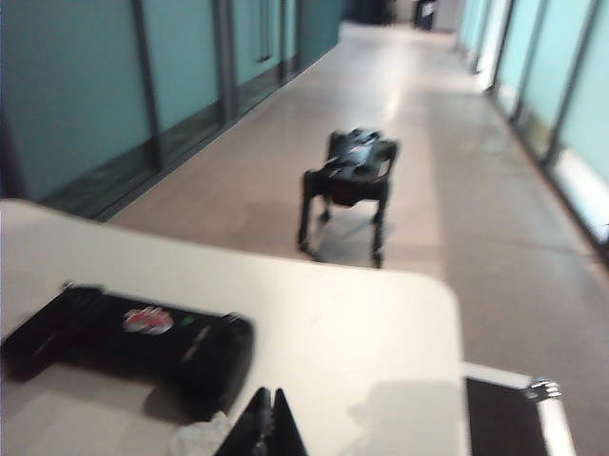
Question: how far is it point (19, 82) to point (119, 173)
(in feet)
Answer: Approx. 2.3 feet.

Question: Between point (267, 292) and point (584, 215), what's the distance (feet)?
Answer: Approx. 7.6 feet.

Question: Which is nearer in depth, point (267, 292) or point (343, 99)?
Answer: Point (267, 292).

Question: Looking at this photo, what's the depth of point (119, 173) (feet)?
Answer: Approx. 7.1 feet.

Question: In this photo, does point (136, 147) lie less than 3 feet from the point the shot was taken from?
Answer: No.

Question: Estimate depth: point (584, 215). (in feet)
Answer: Approx. 7.6 feet.

